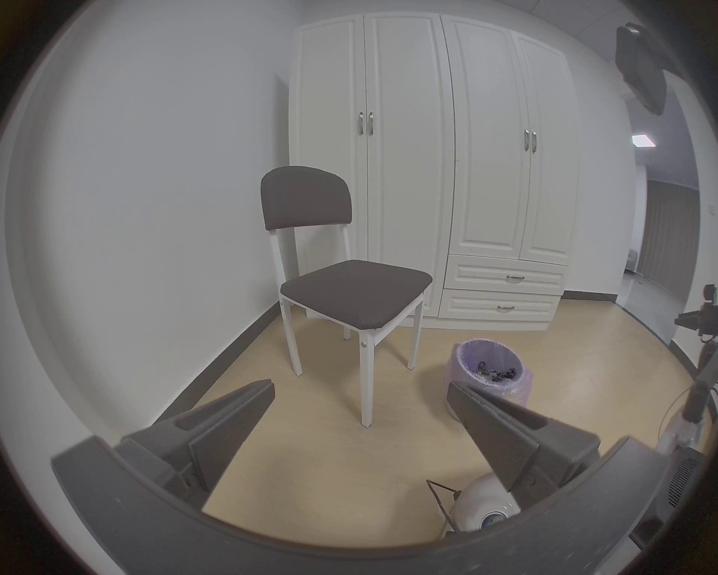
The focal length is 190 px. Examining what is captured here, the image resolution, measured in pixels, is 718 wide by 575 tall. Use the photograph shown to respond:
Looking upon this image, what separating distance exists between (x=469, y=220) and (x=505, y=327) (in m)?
0.693

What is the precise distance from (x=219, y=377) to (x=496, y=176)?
1579mm

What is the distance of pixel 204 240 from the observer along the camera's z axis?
2.133ft

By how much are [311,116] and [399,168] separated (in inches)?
19.82

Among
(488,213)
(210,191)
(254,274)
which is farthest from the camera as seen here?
(254,274)

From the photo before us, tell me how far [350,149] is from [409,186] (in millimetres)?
320

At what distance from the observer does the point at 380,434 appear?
543 millimetres

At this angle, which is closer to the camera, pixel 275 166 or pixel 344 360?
pixel 344 360

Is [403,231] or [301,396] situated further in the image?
[403,231]

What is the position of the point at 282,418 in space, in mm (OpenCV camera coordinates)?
(-273, 459, 585)

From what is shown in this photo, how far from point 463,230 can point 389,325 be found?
662mm

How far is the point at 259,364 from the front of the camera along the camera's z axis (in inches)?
32.60

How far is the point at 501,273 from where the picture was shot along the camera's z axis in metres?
0.870

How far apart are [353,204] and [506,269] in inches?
33.47

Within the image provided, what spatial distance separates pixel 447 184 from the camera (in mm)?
769

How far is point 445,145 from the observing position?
0.696 metres

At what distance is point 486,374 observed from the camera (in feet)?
1.799

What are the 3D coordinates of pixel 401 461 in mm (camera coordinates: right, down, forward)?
(127, 512, 451)

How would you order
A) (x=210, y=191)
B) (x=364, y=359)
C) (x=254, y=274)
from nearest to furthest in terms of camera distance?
(x=364, y=359), (x=210, y=191), (x=254, y=274)

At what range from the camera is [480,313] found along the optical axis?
0.989 metres

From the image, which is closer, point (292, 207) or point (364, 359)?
point (364, 359)

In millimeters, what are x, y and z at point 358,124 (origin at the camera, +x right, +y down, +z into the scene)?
(-3, -749, 720)

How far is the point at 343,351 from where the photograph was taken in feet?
3.051
